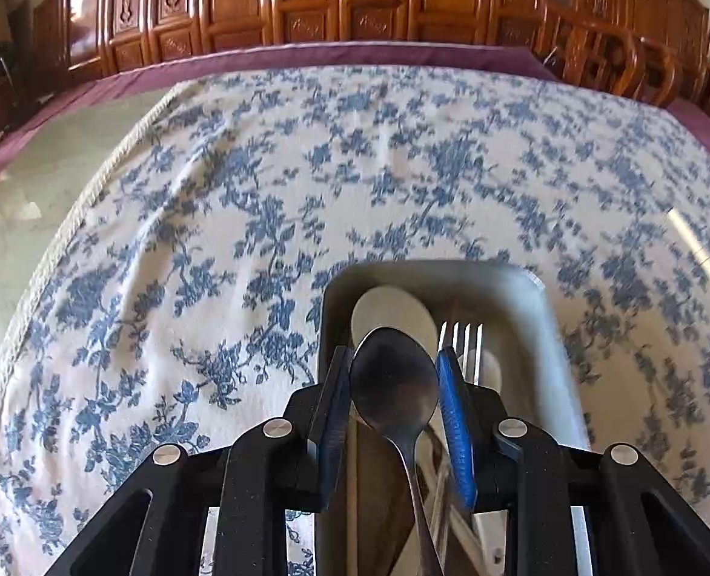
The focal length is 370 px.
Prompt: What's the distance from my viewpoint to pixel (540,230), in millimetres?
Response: Approx. 297 mm

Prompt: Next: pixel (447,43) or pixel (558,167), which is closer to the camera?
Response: Pixel (558,167)

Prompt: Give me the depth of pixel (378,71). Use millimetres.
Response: Approx. 530 mm

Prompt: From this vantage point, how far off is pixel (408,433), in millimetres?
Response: Approx. 123 mm

